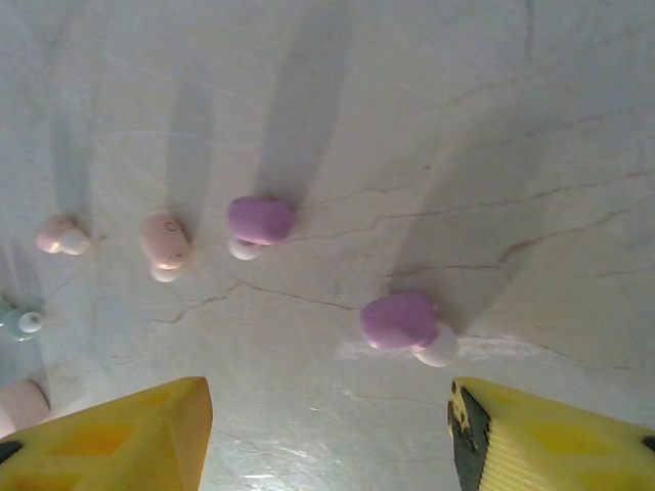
Is it the mint earbud seen at (18, 322) or the lilac earbud seen at (399, 320) that's closer to the camera? -> The lilac earbud
In this picture, how far from the camera is the point at (111, 95)? -> 6.1 in
Report the depth value at the point at (134, 174). -> 6.4 in
Estimate the distance between the camera and the point at (325, 333). -> 5.4 in
Quick one: depth of the point at (330, 34)? -> 4.1 in
the point at (143, 346) further than 19 in from cam -> No
What distance is the point at (310, 194) from the camera at? -> 4.9 in
